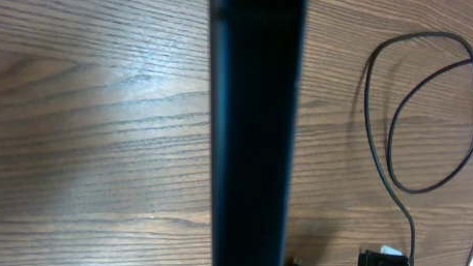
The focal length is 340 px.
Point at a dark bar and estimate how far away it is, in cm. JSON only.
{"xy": [256, 9], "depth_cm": 3.9}
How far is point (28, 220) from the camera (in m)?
0.262
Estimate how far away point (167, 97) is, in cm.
28.6
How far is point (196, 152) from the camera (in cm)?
30.7
